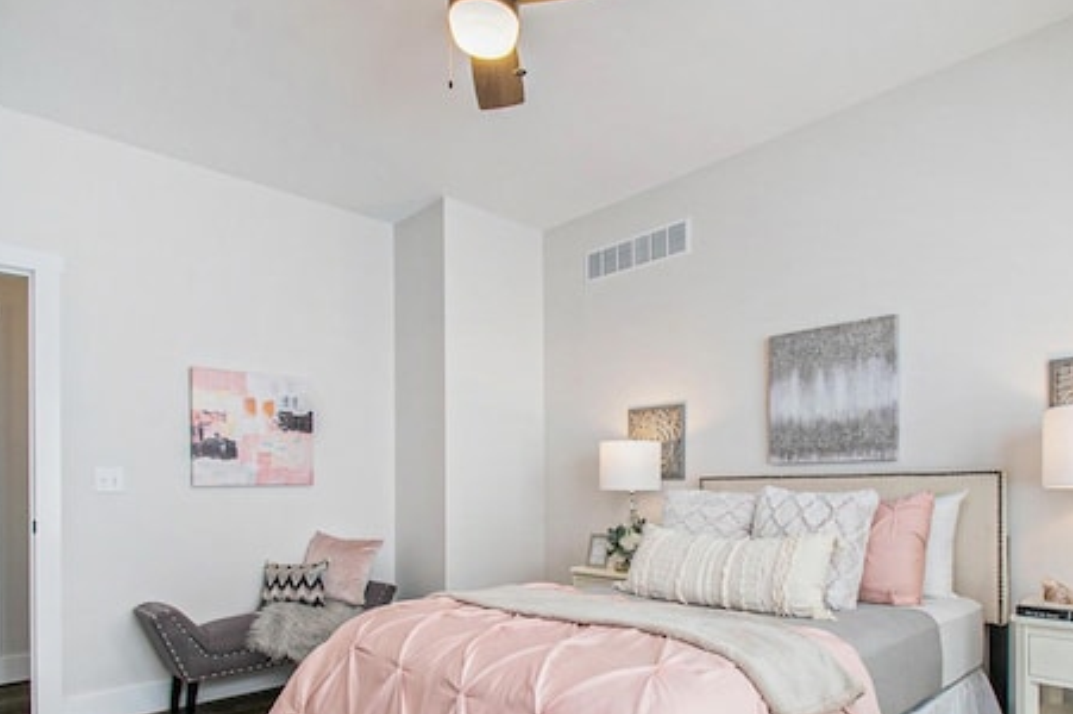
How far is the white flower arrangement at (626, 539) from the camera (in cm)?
383.4
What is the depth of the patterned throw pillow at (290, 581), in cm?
395.1
